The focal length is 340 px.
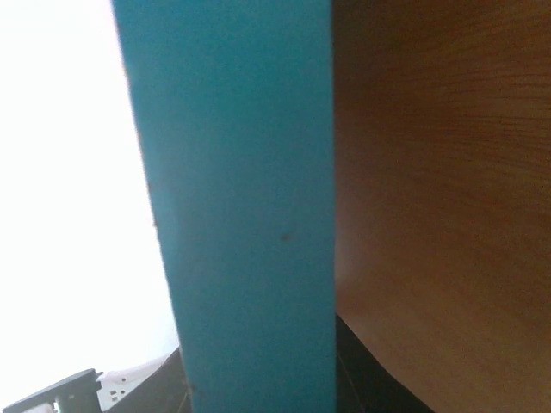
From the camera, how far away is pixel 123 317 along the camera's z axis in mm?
878

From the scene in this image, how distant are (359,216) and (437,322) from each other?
2.29 inches

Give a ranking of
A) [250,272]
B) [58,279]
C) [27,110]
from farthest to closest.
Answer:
[58,279] > [27,110] > [250,272]

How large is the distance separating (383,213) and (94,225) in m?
0.82

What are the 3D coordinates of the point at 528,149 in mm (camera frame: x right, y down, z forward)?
(52, -11, 68)

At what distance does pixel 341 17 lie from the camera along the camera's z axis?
12.1 centimetres

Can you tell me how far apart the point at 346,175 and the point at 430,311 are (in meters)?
0.07

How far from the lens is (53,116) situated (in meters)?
0.73

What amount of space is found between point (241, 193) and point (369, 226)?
12.2 cm

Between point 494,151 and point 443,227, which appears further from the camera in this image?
point 443,227

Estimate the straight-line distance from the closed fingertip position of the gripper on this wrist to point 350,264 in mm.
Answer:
116

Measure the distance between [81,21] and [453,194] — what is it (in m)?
0.83

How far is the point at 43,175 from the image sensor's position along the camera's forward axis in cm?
75.1

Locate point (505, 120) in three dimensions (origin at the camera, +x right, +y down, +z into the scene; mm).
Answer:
(49, -18, 71)

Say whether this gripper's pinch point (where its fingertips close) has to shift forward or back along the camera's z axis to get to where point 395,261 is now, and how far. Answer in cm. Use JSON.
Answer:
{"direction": "forward", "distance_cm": 4.8}

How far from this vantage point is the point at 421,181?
4.20 inches

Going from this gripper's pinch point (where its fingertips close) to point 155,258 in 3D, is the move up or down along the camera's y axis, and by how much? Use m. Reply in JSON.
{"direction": "down", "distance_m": 0.105}

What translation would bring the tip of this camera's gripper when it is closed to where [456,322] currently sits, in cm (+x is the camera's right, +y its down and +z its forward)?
(6.1, 0.6, 1.8)

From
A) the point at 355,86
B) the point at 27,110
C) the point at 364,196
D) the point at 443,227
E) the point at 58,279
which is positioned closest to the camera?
the point at 443,227

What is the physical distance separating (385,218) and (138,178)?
2.518 ft

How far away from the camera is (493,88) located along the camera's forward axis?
0.07 m

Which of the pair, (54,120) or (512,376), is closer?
(512,376)

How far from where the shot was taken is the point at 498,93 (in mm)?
70

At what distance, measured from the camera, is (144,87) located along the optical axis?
43 millimetres

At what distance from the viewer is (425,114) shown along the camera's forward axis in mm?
94

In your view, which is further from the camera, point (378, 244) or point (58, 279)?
point (58, 279)

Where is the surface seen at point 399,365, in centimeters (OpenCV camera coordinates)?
(6.7, 8.5, 17.7)
